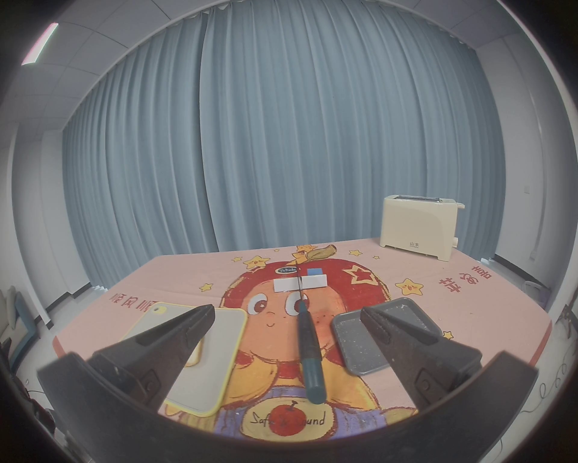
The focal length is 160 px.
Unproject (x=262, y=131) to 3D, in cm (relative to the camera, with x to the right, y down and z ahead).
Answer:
(-16.0, -61.4, 85.6)

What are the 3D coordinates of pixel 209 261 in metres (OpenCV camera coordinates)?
(-0.279, 0.106, 0.510)

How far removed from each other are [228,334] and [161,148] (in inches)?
53.10

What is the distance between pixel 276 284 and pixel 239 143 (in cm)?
93.9

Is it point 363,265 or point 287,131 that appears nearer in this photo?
point 363,265

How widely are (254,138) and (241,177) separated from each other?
0.264m

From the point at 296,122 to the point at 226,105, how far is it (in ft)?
1.581

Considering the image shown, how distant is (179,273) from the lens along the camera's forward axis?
43.4cm

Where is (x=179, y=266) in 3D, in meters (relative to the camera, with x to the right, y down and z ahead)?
(-0.393, 0.127, 0.484)

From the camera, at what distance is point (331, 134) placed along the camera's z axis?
0.864m

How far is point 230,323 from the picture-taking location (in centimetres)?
24.5

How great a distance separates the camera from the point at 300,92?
2.583 ft

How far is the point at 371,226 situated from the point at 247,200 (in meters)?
0.904

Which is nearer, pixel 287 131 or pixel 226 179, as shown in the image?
pixel 287 131

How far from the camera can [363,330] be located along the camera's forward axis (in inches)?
7.91

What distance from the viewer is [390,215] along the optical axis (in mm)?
416

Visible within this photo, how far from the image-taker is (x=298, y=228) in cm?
105.1

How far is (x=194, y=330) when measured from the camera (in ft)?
0.227

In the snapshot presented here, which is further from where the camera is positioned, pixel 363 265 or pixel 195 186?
pixel 195 186

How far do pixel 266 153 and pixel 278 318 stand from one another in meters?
0.913

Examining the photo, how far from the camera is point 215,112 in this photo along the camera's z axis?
2.722 ft

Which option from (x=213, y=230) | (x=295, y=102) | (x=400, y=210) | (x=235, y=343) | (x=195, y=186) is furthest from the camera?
(x=213, y=230)

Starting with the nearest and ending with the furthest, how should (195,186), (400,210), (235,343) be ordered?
(235,343) → (400,210) → (195,186)
